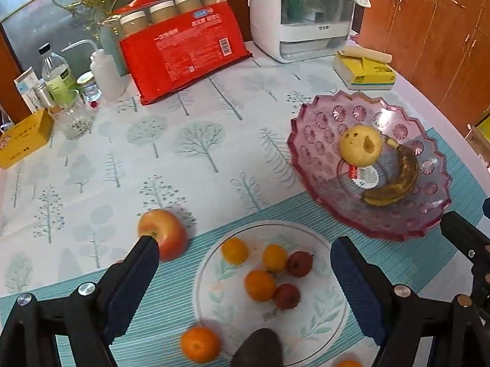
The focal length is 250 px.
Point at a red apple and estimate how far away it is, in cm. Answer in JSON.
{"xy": [162, 234], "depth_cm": 27.4}
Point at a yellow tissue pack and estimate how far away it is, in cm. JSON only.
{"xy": [365, 73], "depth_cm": 46.9}
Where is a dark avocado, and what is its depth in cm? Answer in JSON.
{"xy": [256, 360], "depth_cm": 19.7}
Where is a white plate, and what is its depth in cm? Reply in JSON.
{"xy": [323, 314], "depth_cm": 25.8}
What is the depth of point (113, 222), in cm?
33.9
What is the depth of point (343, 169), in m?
0.379
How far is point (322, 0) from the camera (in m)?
0.453
